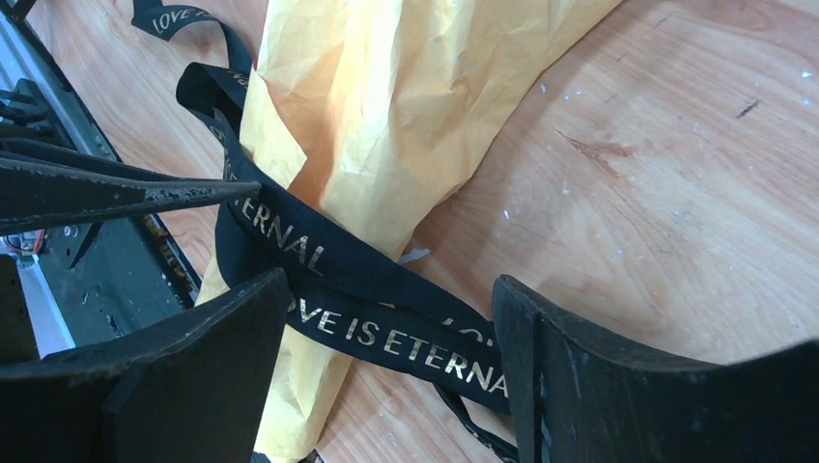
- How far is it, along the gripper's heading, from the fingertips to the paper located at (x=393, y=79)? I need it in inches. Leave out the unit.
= 1.3
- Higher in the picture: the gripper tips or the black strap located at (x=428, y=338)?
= the gripper tips
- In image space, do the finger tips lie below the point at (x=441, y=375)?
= no
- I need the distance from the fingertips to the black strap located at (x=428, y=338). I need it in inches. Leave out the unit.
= 1.0
